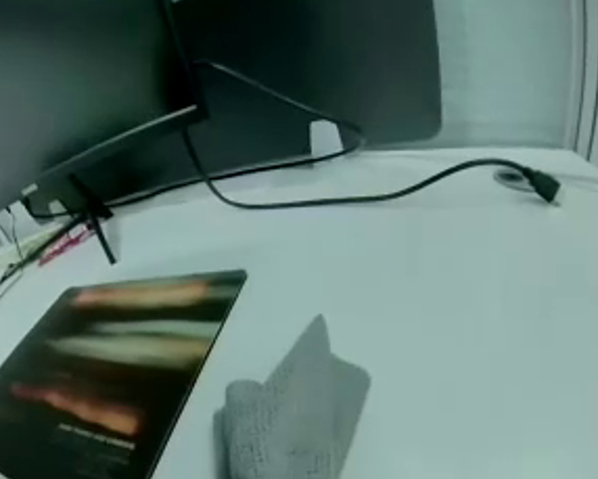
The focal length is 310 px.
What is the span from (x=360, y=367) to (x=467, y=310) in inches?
2.98

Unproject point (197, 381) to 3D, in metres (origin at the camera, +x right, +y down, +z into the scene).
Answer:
(-0.059, 0.081, 0.164)

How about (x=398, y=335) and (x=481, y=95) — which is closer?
(x=398, y=335)

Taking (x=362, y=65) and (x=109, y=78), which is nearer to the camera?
(x=109, y=78)

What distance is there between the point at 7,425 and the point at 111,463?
126mm

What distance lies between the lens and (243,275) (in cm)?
25.1

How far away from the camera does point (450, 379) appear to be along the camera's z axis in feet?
0.455

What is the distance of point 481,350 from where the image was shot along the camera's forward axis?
0.150 meters

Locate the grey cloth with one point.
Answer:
(287, 440)

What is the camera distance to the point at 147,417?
0.145 metres

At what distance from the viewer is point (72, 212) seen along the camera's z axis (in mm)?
568

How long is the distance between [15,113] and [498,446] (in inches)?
22.15

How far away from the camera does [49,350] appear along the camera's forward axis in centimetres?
22.1

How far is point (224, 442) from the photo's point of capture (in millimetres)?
126

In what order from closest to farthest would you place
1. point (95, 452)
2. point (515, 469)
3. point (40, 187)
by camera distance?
point (515, 469)
point (95, 452)
point (40, 187)

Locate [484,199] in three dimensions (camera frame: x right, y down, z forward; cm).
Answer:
(17.3, -4.4, 29.1)

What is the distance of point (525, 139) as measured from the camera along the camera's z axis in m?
0.423

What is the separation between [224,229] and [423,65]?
11.91 inches
